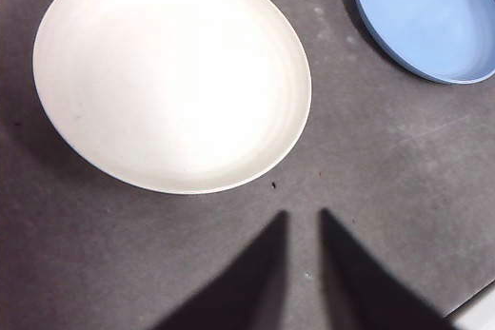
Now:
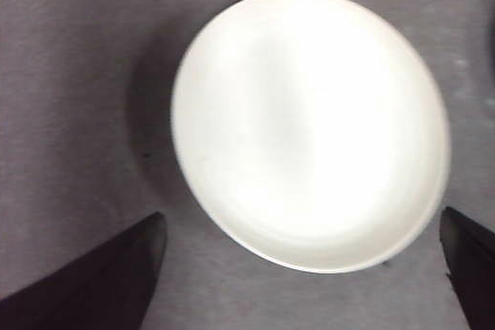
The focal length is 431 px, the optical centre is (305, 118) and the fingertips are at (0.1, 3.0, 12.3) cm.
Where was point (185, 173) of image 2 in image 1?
[59, 132]
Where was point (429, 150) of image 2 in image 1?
[297, 81]
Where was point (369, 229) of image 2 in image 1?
[254, 154]
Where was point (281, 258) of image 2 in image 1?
[167, 188]
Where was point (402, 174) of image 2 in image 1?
[276, 106]
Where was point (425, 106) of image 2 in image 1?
[286, 45]
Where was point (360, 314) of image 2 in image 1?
[256, 231]
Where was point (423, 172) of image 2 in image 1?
[294, 100]
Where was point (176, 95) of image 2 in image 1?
[36, 63]
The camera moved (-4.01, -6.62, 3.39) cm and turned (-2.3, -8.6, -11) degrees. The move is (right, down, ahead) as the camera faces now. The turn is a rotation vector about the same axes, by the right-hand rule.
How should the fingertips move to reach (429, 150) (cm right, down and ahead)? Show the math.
Match in image 1: (297, 81)
Lens distortion: small
With the camera's turn undone = (297, 81) rotated by (2.3, 8.6, 11) degrees = (371, 69)
Disparity in y = 69 - 150 = -81 px
Pixels from centre = 69 - 118 = -49 px
Depth = (focal length * move down - pixels from centre * move ahead) / disparity = (431 * (-6.62) - (-49) * 3.39) / (-81) = (-2853.22 - (-166.11)) / (-81) = -2687.11 / (-81) = 33.2 cm
Right of the camera = (x - centre x) * depth / focal length = (429 - 305) * 33.2 / 431 = 9.6 cm
Down from the camera = (y - centre y) * depth / focal length = (150 - 118) * 33.2 / 431 = 2.5 cm
From the fingertips = (right, down, depth) - fingertips = (9.6, 2.5, 33.2) - (0.1, 3.0, 12.3) = (9.5, -0.5, 20.9) cm
Between the fingers? no
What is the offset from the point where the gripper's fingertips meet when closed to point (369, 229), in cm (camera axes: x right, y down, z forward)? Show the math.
Match in image 1: (254, 154)
Lens distortion: small
With the camera's turn undone = (254, 154) rotated by (2.3, 8.6, 11) degrees = (314, 132)
Disparity in y = 132 - 229 = -97 px
Pixels from centre = 132 - 118 = 14 px
Depth = (focal length * move down - pixels from centre * move ahead) / disparity = (431 * (-6.62) - 14 * 3.39) / (-97) = (-2853.22 - 47.46) / (-97) = -2900.68 / (-97) = 29.9 cm
Right of the camera = (x - centre x) * depth / focal length = (369 - 305) * 29.9 / 431 = 4.4 cm
Down from the camera = (y - centre y) * depth / focal length = (229 - 118) * 29.9 / 431 = 7.7 cm
From the fingertips = (right, down, depth) - fingertips = (4.4, 7.7, 29.9) - (0.1, 3.0, 12.3) = (4.3, 4.7, 17.6) cm
Between the fingers? no
